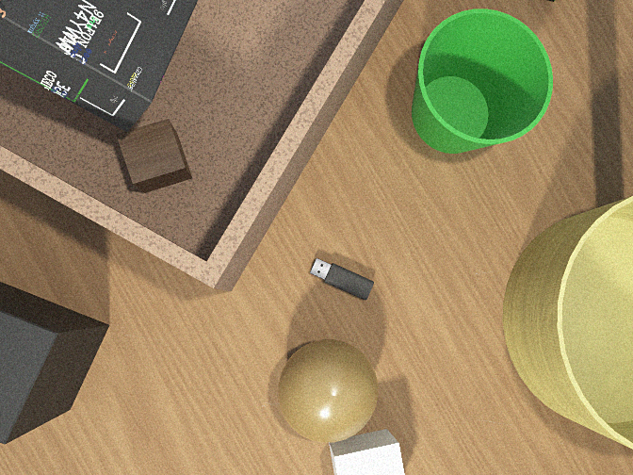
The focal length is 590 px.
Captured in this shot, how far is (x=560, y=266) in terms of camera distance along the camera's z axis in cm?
36.1

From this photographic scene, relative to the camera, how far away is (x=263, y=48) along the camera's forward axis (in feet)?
1.48

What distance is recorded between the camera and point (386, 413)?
43.0 centimetres

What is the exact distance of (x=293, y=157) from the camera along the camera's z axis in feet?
1.09

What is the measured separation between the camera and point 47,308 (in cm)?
39.0

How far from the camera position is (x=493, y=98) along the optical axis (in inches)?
17.55

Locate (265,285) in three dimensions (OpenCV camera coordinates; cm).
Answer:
(-3.7, 3.5, 43.5)

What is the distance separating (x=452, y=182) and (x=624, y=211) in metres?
0.13

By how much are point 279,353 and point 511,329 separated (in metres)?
0.17

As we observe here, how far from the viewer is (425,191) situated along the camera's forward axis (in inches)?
17.69

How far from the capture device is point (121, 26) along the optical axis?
34.2 centimetres

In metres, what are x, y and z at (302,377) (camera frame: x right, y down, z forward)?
(-0.008, 0.087, 0.372)

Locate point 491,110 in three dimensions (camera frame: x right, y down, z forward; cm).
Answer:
(13.5, -9.8, 45.1)

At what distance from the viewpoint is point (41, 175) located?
31.4cm
